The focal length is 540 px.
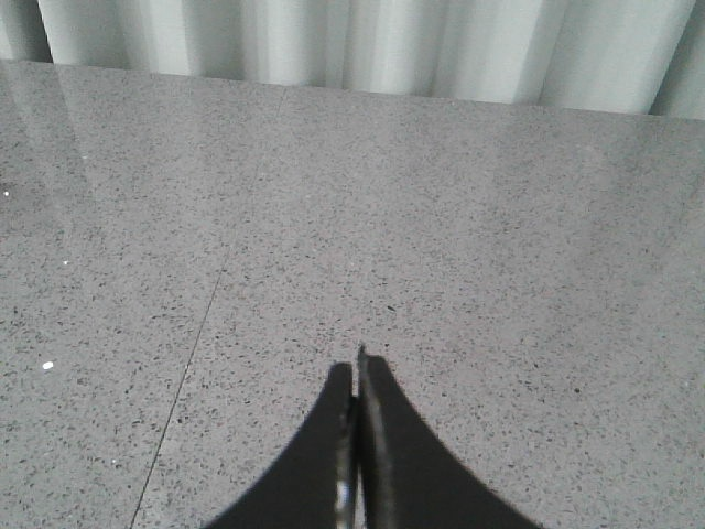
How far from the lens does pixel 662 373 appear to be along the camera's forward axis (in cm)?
35.0

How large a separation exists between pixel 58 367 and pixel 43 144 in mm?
275

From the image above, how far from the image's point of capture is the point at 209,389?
1.033 feet

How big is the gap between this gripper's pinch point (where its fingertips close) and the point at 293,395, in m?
0.21

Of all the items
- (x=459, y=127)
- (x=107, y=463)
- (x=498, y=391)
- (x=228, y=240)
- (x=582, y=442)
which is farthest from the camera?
(x=459, y=127)

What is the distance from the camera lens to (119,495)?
0.27 meters

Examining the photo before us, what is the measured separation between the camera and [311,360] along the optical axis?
0.34 metres

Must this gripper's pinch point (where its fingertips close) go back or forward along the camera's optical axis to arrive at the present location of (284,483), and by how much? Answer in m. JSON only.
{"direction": "back", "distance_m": 0.046}

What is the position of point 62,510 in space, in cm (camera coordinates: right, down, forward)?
(-13.5, 12.2, 25.8)

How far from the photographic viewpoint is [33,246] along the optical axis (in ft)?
1.31

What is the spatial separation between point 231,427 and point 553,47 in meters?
0.56

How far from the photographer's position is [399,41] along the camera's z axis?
24.29 inches

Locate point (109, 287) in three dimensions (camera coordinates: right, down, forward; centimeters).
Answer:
(-16.3, 2.4, 37.2)

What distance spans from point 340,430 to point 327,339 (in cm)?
26.7

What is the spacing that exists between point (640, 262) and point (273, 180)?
1.028ft

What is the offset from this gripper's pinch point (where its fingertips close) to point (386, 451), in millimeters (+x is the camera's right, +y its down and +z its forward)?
(2, -3, -38)

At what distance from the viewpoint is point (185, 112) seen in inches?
22.62

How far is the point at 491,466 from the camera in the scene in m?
0.29

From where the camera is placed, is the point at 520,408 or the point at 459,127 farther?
the point at 459,127

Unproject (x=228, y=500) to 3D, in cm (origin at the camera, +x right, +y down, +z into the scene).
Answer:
(-5.9, 12.2, 26.8)

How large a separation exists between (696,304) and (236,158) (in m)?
0.40

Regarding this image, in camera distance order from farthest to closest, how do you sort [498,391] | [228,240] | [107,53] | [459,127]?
[107,53]
[459,127]
[228,240]
[498,391]

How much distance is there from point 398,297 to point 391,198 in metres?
0.12

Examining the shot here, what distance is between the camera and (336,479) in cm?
7.1

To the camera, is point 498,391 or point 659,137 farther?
point 659,137

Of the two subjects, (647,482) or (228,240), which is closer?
(647,482)

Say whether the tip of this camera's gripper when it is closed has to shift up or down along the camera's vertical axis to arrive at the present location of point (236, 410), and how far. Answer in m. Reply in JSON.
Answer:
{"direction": "down", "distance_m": 0.057}
